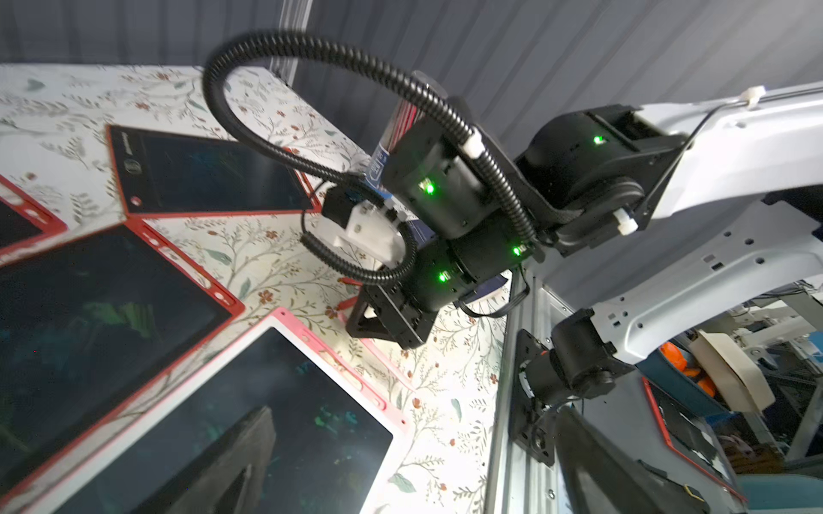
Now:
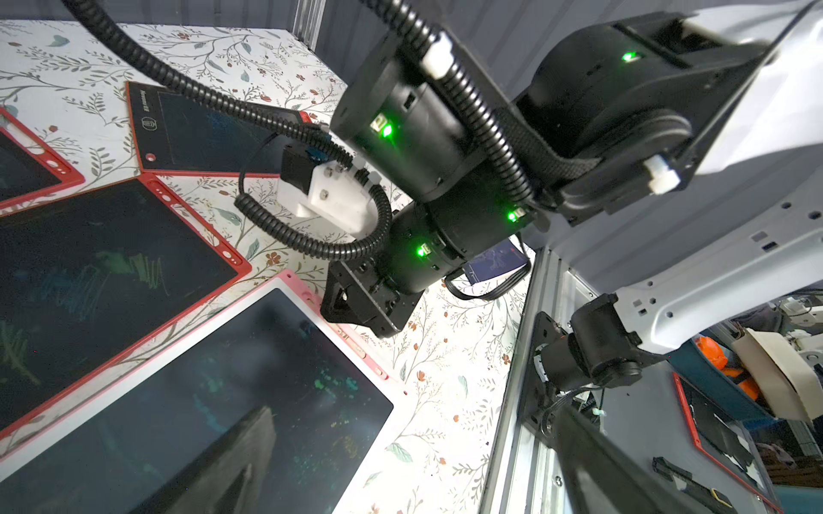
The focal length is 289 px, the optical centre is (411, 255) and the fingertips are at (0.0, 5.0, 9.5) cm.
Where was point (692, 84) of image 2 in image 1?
[641, 162]
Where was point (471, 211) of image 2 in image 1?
[484, 246]
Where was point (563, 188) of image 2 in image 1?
[557, 230]
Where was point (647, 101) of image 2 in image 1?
[612, 171]
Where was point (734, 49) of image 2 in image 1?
[666, 138]
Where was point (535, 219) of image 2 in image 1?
[533, 253]
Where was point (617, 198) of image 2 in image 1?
[596, 237]
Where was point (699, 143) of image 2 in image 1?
[650, 200]
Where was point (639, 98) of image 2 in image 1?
[607, 169]
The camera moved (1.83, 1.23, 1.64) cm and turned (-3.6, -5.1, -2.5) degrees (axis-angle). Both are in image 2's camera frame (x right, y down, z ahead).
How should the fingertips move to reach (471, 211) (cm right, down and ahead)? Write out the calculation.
Match in image 1: (484, 246)
Lens distortion: small, but non-square pixels can throw off triangulation
Estimated depth ≈ 16.4 cm
Right of the camera = (x − centre x) × depth / focal length = (471 − 411) × 16.4 / 289 = 3.4 cm
Down from the camera = (y − centre y) × depth / focal length = (211 − 255) × 16.4 / 289 = -2.5 cm
Offset = (right, down, depth) − fingertips = (3.4, -2.5, 16.4) − (0.0, 5.0, 9.5) = (3.4, -7.5, 6.9) cm
Between the fingers? no
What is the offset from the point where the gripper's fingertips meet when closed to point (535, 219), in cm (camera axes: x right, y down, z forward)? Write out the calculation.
Match in image 1: (533, 253)
Lens distortion: small, but non-square pixels can throw off triangulation
Estimated depth ≈ 16.0 cm
Right of the camera = (x − centre x) × depth / focal length = (535 − 411) × 16.0 / 289 = 6.9 cm
Down from the camera = (y − centre y) × depth / focal length = (219 − 255) × 16.0 / 289 = -2.0 cm
Offset = (right, down, depth) − fingertips = (6.9, -2.0, 16.0) − (0.0, 5.0, 9.5) = (6.9, -7.0, 6.5) cm
Between the fingers? no
